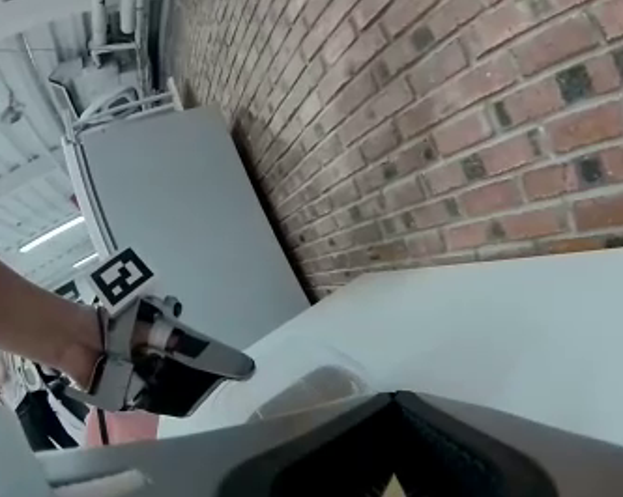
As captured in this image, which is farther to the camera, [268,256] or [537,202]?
[268,256]

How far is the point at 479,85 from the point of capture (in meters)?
0.338

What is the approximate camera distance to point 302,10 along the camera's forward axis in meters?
0.585

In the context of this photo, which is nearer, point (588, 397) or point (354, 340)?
point (588, 397)

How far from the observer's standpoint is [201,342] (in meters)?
0.281

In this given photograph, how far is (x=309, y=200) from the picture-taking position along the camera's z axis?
0.899m

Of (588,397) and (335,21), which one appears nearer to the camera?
(588,397)

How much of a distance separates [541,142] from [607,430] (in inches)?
14.43

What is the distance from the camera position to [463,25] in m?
0.317

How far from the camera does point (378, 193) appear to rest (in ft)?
2.053

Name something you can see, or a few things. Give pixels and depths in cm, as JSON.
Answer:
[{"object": "container", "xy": [294, 387], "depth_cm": 28.3}]

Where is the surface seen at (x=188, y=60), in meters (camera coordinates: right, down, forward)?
(-0.711, -0.980, 1.402)

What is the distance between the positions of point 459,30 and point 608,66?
223 mm

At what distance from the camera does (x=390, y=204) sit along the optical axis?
60.9 centimetres

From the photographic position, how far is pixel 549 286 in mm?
264

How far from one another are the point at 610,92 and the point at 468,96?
207 millimetres

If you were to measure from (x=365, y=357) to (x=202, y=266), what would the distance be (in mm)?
726

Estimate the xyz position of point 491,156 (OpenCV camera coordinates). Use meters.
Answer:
(0.271, -0.152, 0.369)
